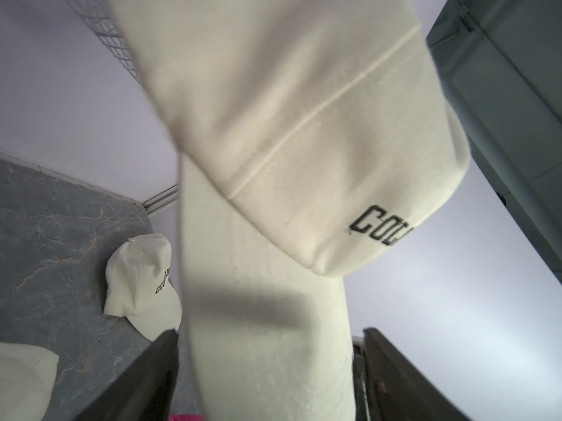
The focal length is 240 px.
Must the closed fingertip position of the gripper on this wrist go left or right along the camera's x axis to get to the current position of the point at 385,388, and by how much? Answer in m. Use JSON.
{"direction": "right", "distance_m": 0.040}

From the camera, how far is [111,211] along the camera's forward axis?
1.663ft

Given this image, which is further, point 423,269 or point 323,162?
point 423,269

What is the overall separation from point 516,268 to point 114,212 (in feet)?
3.354

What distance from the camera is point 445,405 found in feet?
0.211

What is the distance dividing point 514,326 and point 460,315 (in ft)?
0.416

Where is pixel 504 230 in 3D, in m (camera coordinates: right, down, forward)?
(0.606, 0.051, 0.691)

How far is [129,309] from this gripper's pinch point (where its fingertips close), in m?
0.429

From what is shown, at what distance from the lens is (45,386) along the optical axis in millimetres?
186

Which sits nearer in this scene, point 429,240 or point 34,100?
point 34,100

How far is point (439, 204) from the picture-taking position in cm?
9.3

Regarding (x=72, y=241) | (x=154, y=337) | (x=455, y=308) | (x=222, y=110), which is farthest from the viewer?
(x=455, y=308)

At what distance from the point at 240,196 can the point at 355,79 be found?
0.047m

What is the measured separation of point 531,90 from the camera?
5.030 feet

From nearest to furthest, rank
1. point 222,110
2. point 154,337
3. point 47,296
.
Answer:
point 222,110, point 47,296, point 154,337

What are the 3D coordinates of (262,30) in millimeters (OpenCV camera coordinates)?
(-6, -50, 69)

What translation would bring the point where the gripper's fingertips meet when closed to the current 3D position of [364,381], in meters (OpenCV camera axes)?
(0.042, 0.019, 0.009)

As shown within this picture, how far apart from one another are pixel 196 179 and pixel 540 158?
2.272m

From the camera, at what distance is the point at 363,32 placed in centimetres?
7.1

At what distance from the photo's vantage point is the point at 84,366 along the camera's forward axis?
30.9 centimetres

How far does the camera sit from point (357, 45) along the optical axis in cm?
7.1

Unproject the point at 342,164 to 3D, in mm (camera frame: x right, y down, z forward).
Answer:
(21, -15, 81)

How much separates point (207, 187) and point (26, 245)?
1.314 ft

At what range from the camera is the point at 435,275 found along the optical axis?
67.6cm

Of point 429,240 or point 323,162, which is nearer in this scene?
point 323,162

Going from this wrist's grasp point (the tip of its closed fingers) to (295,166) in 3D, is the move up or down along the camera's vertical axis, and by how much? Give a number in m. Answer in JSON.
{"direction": "up", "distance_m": 0.063}

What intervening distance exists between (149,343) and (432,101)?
0.549m
